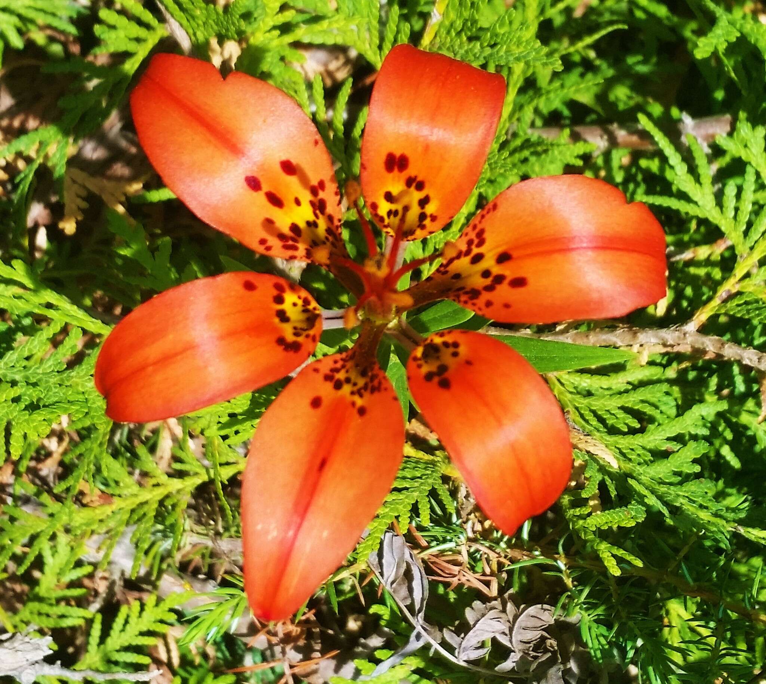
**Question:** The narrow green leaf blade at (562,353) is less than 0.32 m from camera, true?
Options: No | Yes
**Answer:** Yes

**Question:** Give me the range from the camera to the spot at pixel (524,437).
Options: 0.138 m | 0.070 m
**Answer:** 0.138 m

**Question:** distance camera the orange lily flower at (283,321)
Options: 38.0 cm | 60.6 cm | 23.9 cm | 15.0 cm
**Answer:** 15.0 cm

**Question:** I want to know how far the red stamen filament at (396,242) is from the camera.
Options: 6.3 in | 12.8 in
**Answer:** 6.3 in

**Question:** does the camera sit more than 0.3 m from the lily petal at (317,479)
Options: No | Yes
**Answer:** No

